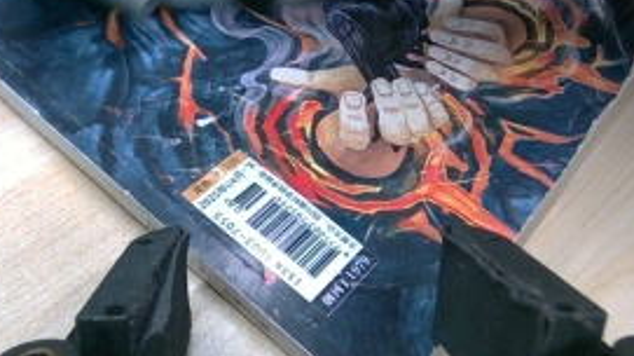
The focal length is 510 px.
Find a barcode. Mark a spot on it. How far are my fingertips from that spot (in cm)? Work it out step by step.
Where the fingertips would meet: at (317, 261), depth ≈ 11.4 cm
Barcode: at (281, 228), depth ≈ 11.6 cm
Ahead = object depth - fingertip depth = 11.6 - 11.4 = 0.2 cm
Right of the fingertips ≈ -0.8 cm
Down from the fingertips ≈ -0.7 cm
Total distance = √(ahead² + right² + down²) = √(0.2² + (-0.8)² + (-0.7)²) = 1.1 cm
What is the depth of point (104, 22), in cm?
14.9
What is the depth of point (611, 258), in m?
0.132
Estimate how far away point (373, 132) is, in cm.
13.6
